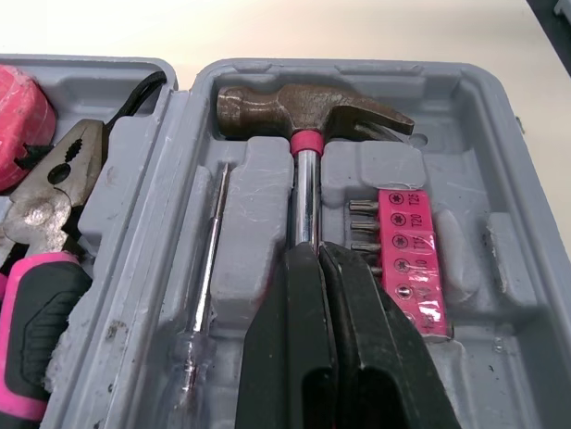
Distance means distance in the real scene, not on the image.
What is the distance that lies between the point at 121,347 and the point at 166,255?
2.7cm

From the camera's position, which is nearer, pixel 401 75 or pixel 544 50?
pixel 401 75

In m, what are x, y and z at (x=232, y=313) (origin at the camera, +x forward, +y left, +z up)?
(0.101, 0.015, -0.028)

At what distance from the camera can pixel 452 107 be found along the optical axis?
0.147 m

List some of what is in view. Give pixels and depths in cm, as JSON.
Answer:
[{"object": "bit strip", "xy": [401, 245], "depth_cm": 10.6}, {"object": "hammer", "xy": [308, 110], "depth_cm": 13.5}, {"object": "thin screwdriver", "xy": [209, 254], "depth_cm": 11.0}]

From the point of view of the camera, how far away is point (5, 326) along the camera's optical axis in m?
0.093

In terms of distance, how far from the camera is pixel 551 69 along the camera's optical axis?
17.7 cm

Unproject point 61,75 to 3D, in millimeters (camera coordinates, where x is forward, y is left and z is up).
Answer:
(152, 95, 59)

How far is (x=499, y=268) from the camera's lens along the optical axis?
101 mm

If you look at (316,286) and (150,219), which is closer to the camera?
(316,286)

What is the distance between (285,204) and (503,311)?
70 mm

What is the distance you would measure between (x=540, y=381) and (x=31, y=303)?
136 mm

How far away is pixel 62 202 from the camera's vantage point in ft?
0.388

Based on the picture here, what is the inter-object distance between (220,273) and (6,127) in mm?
103

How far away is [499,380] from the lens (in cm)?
9.8

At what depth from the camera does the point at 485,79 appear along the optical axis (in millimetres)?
137

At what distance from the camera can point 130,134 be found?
0.433 feet

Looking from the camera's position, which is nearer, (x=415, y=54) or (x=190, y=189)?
(x=190, y=189)
